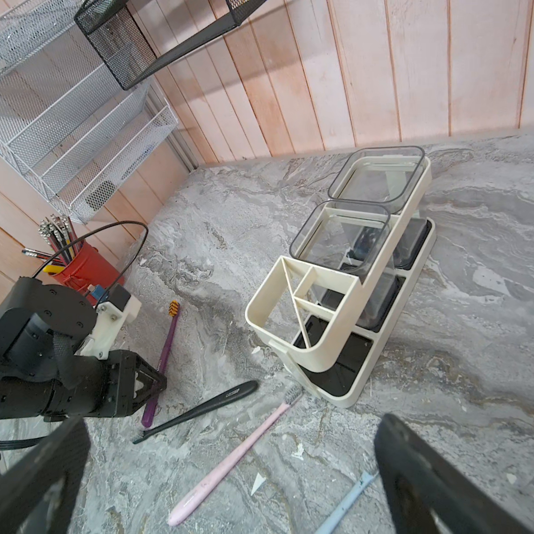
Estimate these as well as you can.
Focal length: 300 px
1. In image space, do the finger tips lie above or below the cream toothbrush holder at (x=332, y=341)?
below
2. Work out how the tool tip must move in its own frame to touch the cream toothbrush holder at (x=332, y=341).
right: 7.7 centimetres; down: 6.9 centimetres; forward: 12.3 centimetres
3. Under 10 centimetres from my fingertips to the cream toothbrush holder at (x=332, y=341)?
no
